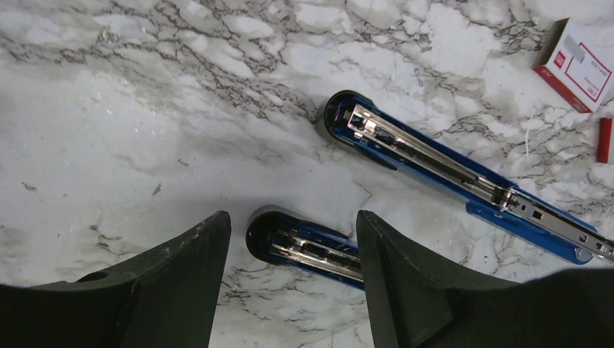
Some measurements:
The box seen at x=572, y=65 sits 24.1 cm from the gripper's fingertips.
